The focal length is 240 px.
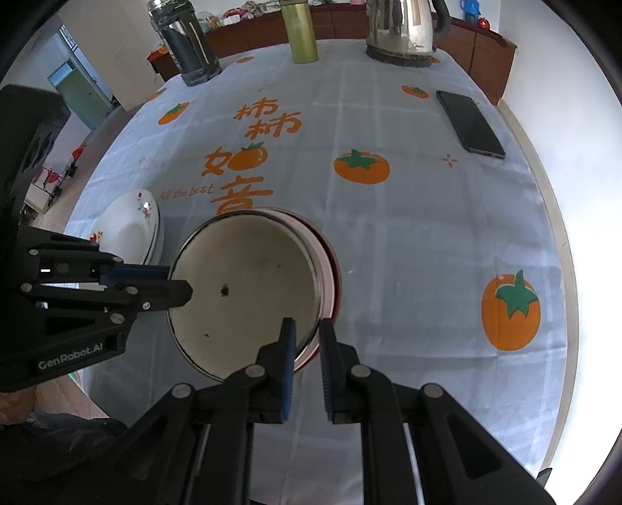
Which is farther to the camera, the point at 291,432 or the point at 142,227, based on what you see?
the point at 142,227

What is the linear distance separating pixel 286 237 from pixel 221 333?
0.273 feet

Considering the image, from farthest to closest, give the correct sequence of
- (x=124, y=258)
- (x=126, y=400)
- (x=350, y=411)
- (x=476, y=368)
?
(x=124, y=258) → (x=126, y=400) → (x=476, y=368) → (x=350, y=411)

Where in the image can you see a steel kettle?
[404, 30]

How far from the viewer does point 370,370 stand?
77 millimetres

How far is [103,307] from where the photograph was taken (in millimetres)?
81

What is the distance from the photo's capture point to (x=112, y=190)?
0.352 m

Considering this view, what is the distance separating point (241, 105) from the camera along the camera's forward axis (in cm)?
35.0

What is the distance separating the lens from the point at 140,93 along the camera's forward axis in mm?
2200

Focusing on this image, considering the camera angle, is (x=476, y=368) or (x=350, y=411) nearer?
(x=350, y=411)

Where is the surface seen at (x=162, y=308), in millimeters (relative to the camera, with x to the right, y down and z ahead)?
(-87, 26, 126)

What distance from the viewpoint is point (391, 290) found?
196 mm

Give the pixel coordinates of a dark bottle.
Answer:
[186, 42]

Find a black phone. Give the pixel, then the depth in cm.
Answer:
(470, 124), 24.4 cm

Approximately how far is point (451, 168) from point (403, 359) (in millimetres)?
224

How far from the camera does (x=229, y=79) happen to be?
423 millimetres

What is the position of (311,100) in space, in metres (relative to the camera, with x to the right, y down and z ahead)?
(0.011, -0.269, 0.318)

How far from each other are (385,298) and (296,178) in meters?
0.162

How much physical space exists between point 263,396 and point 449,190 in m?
0.263

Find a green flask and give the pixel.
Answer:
(299, 30)

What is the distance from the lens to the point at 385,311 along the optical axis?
0.625 feet
